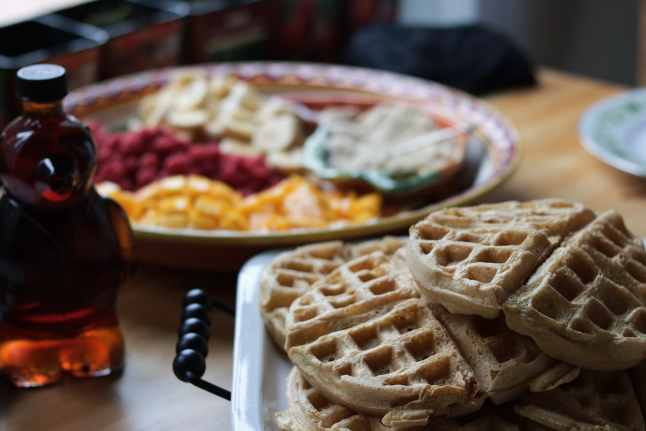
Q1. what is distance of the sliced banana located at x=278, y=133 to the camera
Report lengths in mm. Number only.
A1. 996

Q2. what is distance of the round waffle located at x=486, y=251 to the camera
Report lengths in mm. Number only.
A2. 649

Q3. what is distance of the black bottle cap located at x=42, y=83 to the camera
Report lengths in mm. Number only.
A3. 660

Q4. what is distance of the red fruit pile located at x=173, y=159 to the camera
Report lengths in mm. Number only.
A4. 925

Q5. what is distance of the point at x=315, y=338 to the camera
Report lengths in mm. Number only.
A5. 650

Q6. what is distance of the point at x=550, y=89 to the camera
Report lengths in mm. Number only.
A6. 1158

